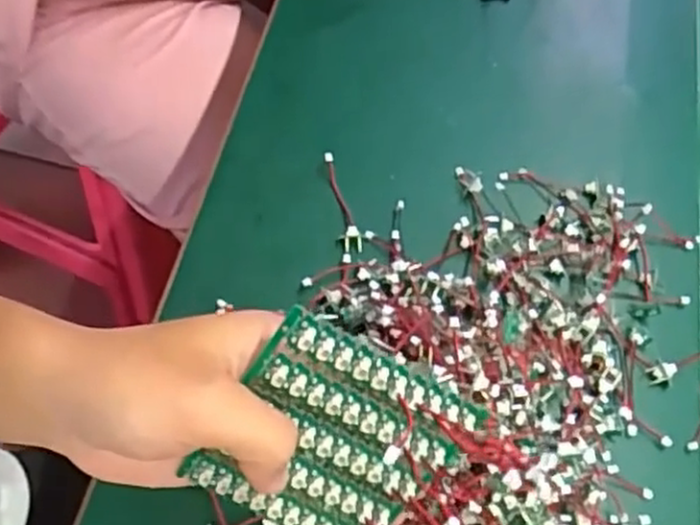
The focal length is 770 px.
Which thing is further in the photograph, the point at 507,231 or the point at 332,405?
the point at 507,231

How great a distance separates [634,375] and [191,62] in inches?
17.13

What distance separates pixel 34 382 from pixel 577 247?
31.6cm

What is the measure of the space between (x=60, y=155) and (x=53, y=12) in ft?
2.28

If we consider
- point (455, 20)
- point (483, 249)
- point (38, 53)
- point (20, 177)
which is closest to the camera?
point (483, 249)

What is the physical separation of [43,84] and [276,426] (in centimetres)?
52.9

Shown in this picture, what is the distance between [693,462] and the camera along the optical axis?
0.41 meters

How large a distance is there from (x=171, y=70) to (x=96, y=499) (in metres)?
0.40

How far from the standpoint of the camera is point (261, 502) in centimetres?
29.0

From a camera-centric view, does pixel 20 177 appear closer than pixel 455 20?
No

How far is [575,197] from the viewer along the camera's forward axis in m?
0.48

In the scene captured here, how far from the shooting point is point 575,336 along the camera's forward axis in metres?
0.42

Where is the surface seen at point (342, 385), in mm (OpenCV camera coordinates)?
(-3, 44, 272)

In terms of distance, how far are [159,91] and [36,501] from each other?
339 millimetres

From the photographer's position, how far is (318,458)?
0.927ft

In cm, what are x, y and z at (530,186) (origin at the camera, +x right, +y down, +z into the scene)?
(11.1, -4.6, 48.1)

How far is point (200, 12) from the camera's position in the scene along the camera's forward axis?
27.32 inches

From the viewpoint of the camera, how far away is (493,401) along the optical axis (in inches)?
14.09

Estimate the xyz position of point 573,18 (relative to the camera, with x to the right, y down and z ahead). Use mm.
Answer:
(163, -178, 577)

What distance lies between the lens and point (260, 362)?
10.45 inches

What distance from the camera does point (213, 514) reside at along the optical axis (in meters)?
0.36

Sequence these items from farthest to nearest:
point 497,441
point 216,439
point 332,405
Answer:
point 497,441
point 332,405
point 216,439

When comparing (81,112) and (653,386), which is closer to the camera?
(653,386)
